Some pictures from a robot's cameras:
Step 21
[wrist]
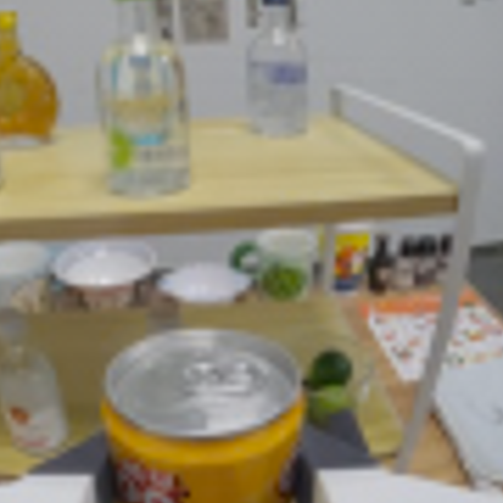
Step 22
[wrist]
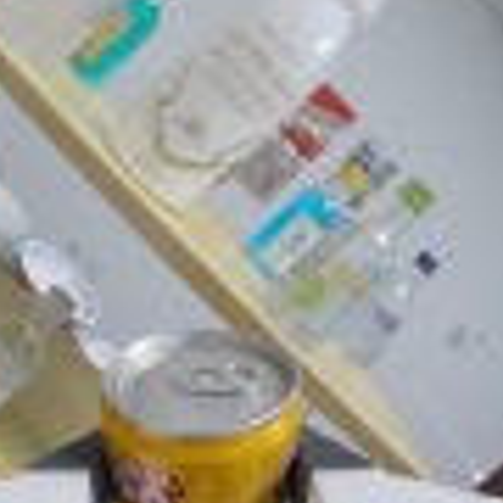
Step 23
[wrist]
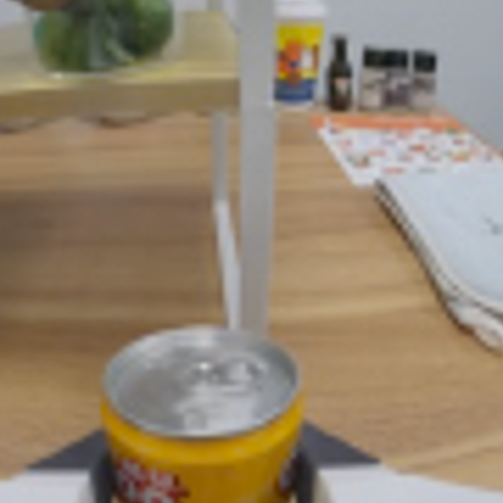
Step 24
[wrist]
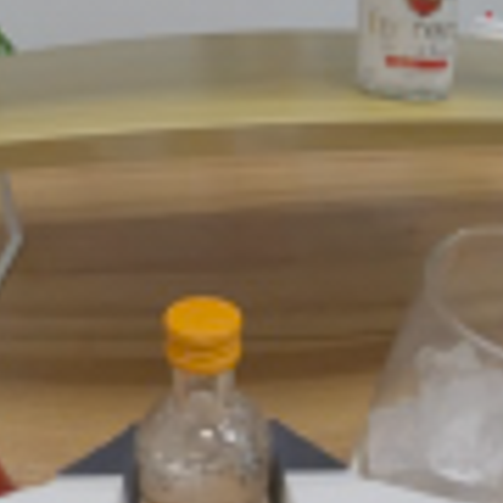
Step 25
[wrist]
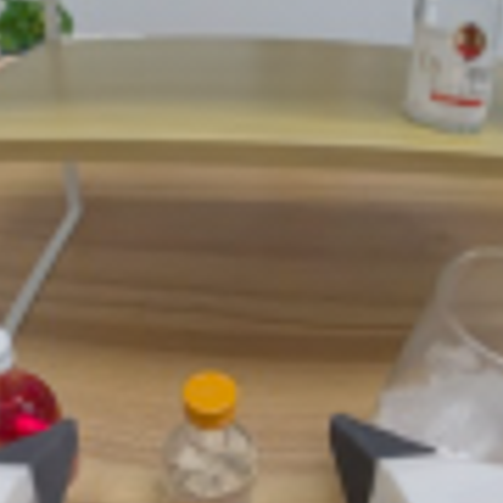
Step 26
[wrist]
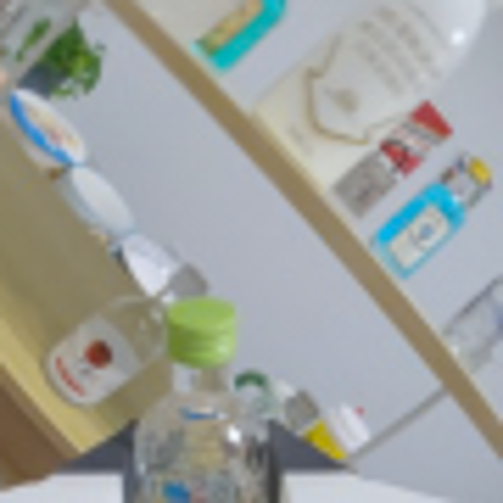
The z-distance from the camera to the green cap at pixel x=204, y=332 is 107 millimeters.
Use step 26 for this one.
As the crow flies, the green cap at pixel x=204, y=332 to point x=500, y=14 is 2281 millimeters.
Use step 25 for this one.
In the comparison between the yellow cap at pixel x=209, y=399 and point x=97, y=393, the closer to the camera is the yellow cap at pixel x=209, y=399.
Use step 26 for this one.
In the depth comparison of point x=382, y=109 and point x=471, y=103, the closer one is point x=382, y=109.
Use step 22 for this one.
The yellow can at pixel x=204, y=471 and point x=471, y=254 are 2349 millimeters apart.
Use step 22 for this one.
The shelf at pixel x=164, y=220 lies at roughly 193 millimeters from the camera.
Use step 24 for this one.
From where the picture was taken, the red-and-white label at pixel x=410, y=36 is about 148 millimeters away.
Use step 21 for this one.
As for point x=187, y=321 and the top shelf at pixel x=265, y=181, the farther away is point x=187, y=321.
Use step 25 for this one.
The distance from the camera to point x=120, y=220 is 415 millimeters.
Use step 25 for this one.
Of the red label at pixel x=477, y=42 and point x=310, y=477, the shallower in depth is the red label at pixel x=477, y=42.
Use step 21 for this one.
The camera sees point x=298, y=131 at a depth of 310 millimeters.
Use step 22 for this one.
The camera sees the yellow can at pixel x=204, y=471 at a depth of 97 millimeters.
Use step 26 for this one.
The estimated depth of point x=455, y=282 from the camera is 2009 millimeters.
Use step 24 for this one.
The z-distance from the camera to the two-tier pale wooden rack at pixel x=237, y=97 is 167 millimeters.
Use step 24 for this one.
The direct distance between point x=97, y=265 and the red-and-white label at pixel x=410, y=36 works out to 279 millimeters.
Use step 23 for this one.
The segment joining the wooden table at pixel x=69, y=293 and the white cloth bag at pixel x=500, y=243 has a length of 301 millimeters.
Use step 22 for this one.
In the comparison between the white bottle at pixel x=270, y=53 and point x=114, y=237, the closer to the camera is the white bottle at pixel x=270, y=53.
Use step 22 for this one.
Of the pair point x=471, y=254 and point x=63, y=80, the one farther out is point x=471, y=254.
